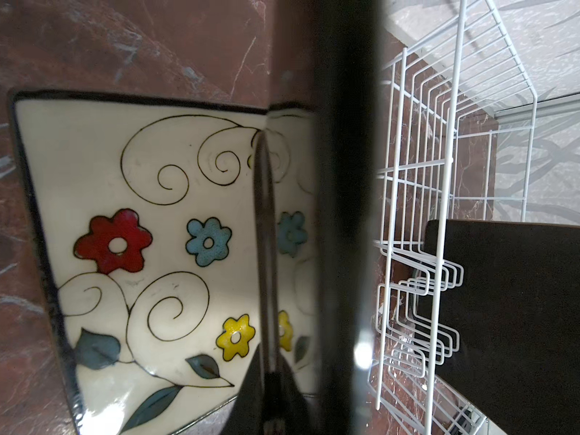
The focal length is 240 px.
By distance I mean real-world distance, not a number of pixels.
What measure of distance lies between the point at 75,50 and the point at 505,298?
424mm

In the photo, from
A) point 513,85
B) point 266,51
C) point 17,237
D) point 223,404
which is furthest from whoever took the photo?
point 513,85

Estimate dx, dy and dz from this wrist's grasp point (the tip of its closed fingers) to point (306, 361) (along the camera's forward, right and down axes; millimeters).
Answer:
(44, 10, 25)

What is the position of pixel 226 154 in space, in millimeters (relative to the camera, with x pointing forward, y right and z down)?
(189, -50, -46)

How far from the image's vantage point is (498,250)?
0.907ft

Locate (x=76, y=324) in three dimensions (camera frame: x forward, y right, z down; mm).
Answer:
(135, -118, 55)

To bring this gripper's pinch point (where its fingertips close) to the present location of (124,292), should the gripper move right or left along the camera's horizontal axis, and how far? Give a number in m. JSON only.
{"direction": "left", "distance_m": 0.103}

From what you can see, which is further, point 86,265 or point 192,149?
point 192,149

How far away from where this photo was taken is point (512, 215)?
0.73 meters

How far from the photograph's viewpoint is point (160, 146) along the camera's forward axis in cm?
16.1

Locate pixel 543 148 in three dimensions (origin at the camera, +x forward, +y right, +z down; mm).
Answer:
(675, 700, -179)

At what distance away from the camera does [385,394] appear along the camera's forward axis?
38.2 cm

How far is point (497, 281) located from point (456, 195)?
29.8 cm

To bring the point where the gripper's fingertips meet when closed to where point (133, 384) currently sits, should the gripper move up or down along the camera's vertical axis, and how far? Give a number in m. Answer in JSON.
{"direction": "down", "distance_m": 0.051}

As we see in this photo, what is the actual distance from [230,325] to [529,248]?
29.9cm

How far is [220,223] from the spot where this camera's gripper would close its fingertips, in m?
0.12

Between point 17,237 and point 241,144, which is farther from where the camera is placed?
point 241,144

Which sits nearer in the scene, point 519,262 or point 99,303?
point 99,303

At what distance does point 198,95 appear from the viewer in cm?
18.7

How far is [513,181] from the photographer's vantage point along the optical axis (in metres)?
0.72

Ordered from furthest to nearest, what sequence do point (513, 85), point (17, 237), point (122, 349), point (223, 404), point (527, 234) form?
point (513, 85) > point (527, 234) > point (223, 404) > point (122, 349) > point (17, 237)

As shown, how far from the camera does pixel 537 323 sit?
23.9 centimetres

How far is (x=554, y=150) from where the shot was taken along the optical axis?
659 mm

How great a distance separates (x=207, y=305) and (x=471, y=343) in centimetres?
32.2

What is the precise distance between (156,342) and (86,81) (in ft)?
0.53

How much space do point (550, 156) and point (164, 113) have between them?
943mm

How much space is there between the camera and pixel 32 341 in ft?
0.45
